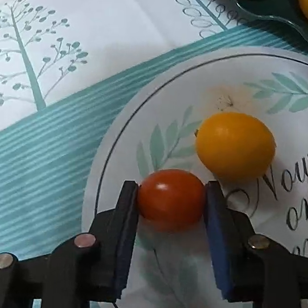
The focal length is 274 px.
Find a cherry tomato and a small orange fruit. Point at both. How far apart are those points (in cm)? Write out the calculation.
Cherry tomato: pixel (170, 200), depth ≈ 10.3 cm
Small orange fruit: pixel (235, 146), depth ≈ 11.1 cm
Difference in the image plane ≈ 3.4 cm
Depth difference = 11.1 − 10.3 = 0.8 cm
Total distance = √(difference in the image plane² + depth difference²) = √(3.4² + 0.8²) = 3.5 cm
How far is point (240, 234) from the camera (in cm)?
8.2
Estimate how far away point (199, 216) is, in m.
0.108
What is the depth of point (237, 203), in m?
0.126
